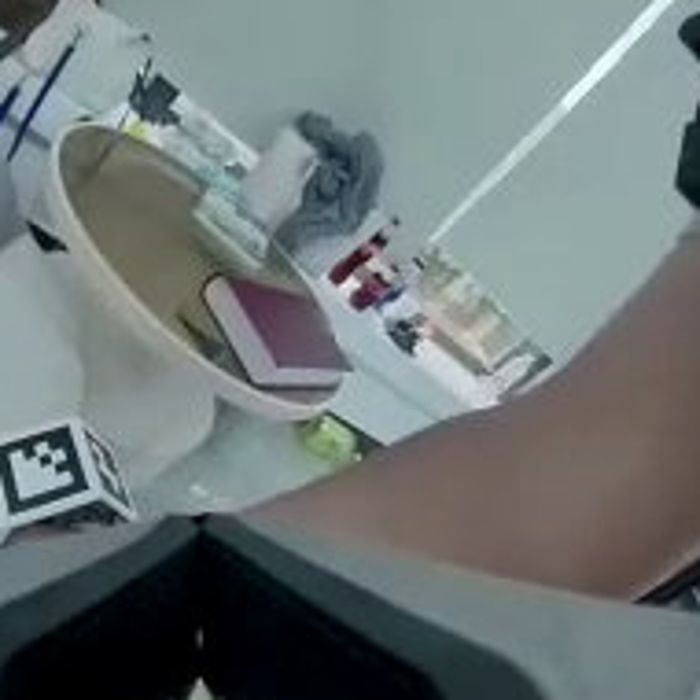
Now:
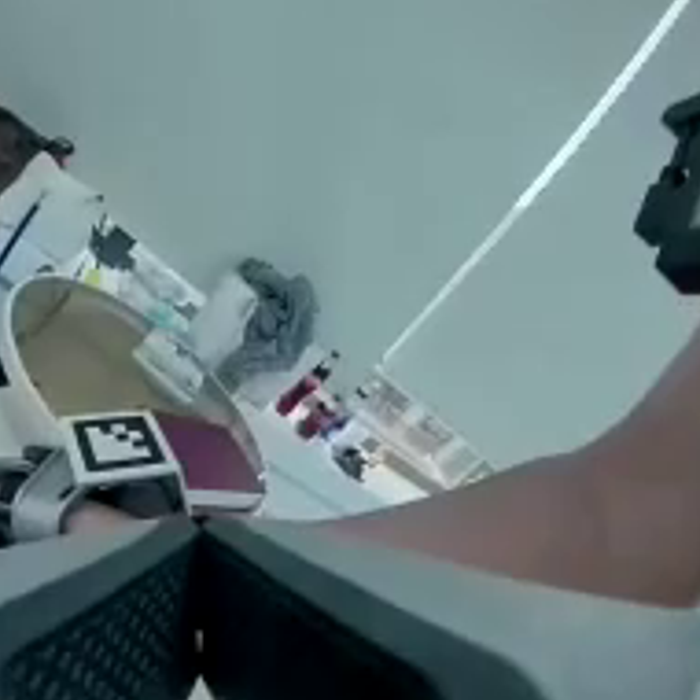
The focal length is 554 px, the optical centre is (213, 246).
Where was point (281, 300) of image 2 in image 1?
[343, 159]
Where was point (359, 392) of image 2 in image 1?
[415, 261]
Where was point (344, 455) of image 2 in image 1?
[396, 328]
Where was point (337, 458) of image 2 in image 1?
[389, 331]
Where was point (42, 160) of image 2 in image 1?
out of view
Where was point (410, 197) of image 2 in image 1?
[482, 52]
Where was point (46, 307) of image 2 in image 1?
[84, 163]
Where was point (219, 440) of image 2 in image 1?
[293, 308]
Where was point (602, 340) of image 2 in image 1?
[658, 224]
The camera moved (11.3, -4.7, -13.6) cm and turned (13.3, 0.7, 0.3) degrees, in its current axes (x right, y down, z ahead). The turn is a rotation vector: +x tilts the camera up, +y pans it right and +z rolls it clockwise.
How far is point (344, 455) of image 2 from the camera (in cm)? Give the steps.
Same point in image 1: (396, 328)
Lens distortion: too large to triangulate
Depth by eye ≈ 160.0 cm
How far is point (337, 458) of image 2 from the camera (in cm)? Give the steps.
Same point in image 1: (389, 331)
Lens distortion: too large to triangulate
Depth by eye ≈ 158.4 cm
